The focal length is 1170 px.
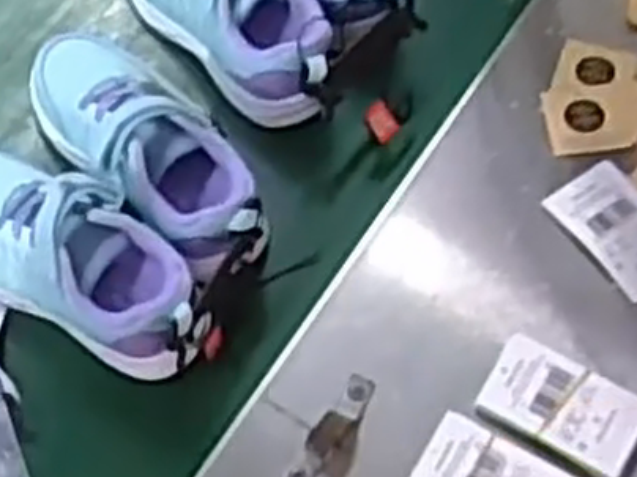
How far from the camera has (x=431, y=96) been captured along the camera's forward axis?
29.89 inches

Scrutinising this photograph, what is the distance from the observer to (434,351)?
66.6 centimetres

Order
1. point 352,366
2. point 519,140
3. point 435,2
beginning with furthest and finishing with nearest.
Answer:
point 435,2 > point 519,140 > point 352,366

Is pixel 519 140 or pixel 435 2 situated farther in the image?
pixel 435 2

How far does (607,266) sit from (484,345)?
83 millimetres

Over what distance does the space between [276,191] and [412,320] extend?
0.12 metres

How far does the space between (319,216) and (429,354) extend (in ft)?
0.37

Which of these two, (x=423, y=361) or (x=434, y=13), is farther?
(x=434, y=13)

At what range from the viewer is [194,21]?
0.71 meters

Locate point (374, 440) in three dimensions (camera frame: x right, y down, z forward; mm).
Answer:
(28, 107, 640)

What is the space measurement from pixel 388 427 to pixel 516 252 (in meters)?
0.13

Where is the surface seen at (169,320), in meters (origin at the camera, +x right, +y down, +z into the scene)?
(-0.077, 0.043, 0.608)

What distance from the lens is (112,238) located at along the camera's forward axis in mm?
639

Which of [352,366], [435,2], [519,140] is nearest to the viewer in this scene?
[352,366]

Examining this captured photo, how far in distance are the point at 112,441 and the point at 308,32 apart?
0.862 feet

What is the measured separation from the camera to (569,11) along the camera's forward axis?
0.76 metres

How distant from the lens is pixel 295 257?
0.71 metres

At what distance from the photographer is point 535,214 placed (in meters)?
0.71

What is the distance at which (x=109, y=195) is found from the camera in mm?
635

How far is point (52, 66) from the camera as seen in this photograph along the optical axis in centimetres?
69.1

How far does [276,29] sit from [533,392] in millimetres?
262

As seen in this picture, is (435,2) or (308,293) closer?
(308,293)

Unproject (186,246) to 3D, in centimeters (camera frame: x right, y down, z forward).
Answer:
(-7.4, 0.4, 65.9)
